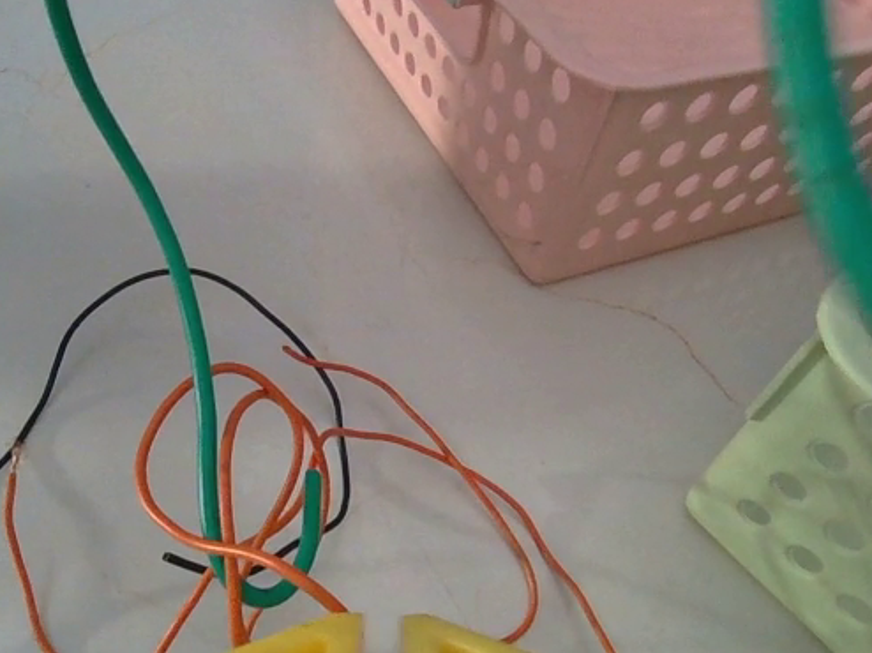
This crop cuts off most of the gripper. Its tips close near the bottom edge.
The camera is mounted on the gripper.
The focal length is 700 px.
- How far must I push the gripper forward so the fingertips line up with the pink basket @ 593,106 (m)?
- 0.118 meters
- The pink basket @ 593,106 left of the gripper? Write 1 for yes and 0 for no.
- 0
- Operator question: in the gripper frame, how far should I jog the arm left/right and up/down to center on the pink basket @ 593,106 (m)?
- right: 0.053 meters and up: 0.060 meters
